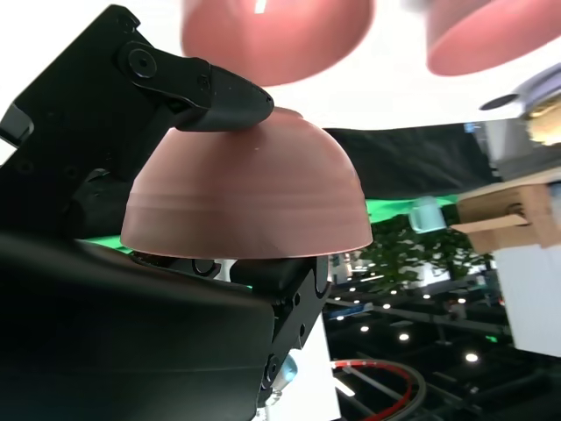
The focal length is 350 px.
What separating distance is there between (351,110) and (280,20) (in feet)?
0.922

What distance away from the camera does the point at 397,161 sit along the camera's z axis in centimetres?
85.3

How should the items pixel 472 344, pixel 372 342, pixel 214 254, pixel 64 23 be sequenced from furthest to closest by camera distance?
1. pixel 372 342
2. pixel 472 344
3. pixel 64 23
4. pixel 214 254

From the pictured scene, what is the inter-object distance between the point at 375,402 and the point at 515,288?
291.2 centimetres

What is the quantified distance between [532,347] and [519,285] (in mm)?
428

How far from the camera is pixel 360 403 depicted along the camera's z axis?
175.93 inches

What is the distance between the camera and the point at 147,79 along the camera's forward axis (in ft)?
0.260

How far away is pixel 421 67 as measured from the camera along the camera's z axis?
42.2cm

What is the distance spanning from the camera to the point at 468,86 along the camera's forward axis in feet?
1.656

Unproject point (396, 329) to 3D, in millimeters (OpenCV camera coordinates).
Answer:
(1860, 1900, 5626)

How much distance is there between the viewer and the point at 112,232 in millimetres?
732

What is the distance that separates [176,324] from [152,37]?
0.918 feet

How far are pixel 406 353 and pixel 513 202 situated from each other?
430.9cm

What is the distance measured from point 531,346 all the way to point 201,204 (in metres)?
2.850

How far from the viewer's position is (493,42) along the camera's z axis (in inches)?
11.63

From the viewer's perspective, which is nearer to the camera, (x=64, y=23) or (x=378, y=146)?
(x=64, y=23)

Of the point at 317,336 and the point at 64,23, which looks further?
the point at 317,336

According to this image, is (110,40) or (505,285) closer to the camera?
(110,40)

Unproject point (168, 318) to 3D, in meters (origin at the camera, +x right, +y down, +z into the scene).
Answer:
(-0.021, 0.020, 0.064)

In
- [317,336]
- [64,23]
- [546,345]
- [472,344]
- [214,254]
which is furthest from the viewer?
[472,344]

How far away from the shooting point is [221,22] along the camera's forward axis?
24.3 cm

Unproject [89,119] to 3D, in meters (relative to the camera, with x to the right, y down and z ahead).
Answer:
(-0.040, -0.020, 0.072)

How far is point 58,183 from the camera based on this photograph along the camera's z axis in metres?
0.068
